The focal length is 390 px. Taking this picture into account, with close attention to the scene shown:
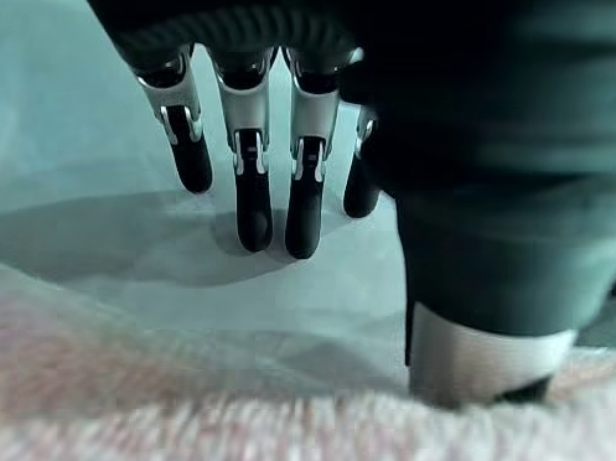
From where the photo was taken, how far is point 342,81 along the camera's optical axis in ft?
0.236

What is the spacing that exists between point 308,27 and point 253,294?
0.347 feet

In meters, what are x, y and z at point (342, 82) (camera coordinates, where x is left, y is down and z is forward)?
(-0.006, -0.027, 0.072)

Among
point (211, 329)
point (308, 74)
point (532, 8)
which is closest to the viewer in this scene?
point (532, 8)

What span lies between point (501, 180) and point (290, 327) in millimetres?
112

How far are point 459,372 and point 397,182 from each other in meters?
0.039

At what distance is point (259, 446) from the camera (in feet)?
0.218

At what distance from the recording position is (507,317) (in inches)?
2.57

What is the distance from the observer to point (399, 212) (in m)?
0.069

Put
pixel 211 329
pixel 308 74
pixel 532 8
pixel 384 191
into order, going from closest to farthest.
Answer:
pixel 532 8 → pixel 384 191 → pixel 308 74 → pixel 211 329

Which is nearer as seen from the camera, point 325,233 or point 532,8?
point 532,8

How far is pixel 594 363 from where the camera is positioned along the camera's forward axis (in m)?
0.075

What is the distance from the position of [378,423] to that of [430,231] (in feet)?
0.179

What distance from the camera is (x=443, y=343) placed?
0.074m

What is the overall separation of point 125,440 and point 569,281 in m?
0.081

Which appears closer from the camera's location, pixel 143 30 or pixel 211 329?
pixel 143 30

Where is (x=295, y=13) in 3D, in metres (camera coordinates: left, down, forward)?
(0.002, -0.037, 0.069)

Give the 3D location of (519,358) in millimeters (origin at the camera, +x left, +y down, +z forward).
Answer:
(-37, 23, 69)

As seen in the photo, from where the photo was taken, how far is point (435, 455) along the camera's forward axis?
9.2 cm

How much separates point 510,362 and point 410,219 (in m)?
0.032

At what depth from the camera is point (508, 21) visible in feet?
0.154

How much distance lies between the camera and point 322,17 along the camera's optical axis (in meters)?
0.067
